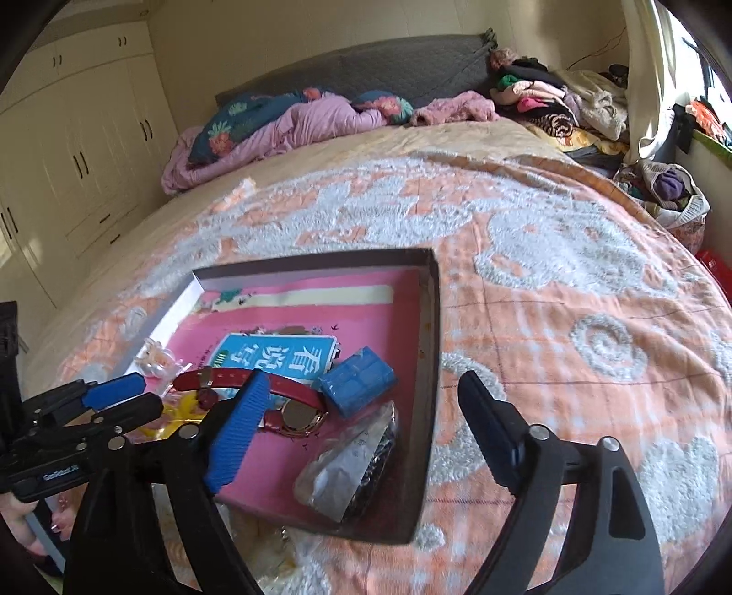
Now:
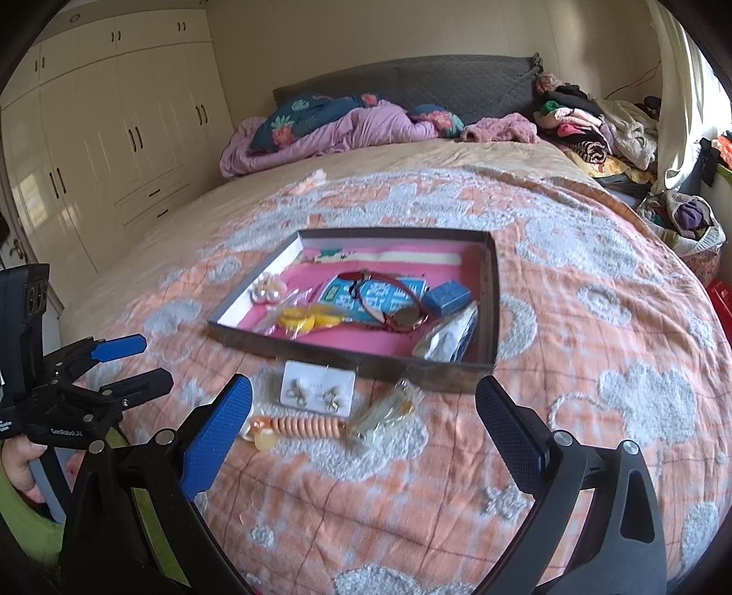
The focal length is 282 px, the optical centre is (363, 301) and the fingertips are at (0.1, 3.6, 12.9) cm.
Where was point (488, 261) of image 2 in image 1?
[431, 295]
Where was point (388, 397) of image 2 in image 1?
[262, 552]
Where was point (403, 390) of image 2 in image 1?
[283, 543]
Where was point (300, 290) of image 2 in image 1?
[184, 361]
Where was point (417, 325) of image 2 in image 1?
[314, 427]
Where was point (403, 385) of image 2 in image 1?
[283, 535]
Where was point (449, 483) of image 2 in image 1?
out of view
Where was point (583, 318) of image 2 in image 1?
[582, 386]
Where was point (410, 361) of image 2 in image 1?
[283, 520]
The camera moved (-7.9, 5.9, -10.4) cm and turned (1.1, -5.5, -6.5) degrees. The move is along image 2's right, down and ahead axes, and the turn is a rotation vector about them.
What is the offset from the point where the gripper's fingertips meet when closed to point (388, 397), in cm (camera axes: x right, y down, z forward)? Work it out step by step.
Match in image 1: (262, 552)
Lens distortion: too large to triangulate
Depth ≈ 21.8 cm
Right of the camera ≈ 2.0 cm
Down from the camera ≈ 7.8 cm
Offset = (right, down, depth) - fingertips = (2.0, 7.8, 21.8) - (0.1, 3.6, 12.9) = (1.9, 4.2, 8.9) cm
Would the fingertips close on that exact spot? no
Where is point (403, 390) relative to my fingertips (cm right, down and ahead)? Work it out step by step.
Match in image 1: (283, 543)
Lens distortion: too large to triangulate
Depth ≈ 21.2 cm
Right of the camera ≈ 3.1 cm
Down from the camera ≈ 7.0 cm
Offset = (right, down, depth) - fingertips = (3.1, 7.0, 21.2) - (0.1, 3.6, 12.9) = (3.0, 3.4, 8.3) cm
Would the fingertips close on that exact spot? no
